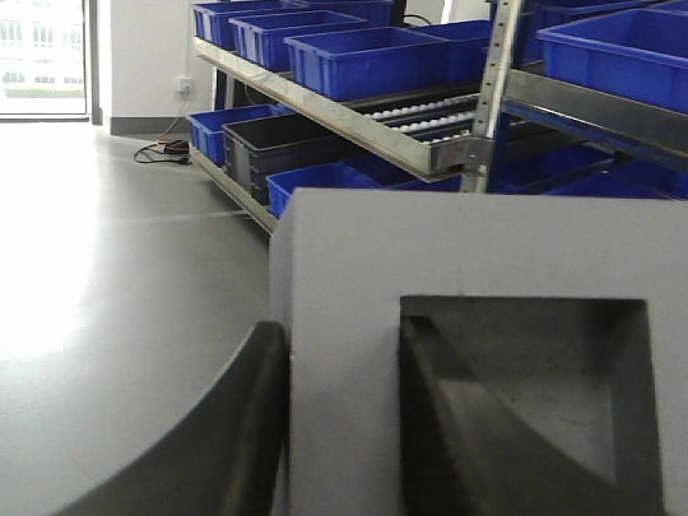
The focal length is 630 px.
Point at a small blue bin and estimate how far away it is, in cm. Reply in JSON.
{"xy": [353, 65], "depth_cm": 196.8}
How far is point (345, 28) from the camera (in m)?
2.474
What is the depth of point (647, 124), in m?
1.227
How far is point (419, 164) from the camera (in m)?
1.670
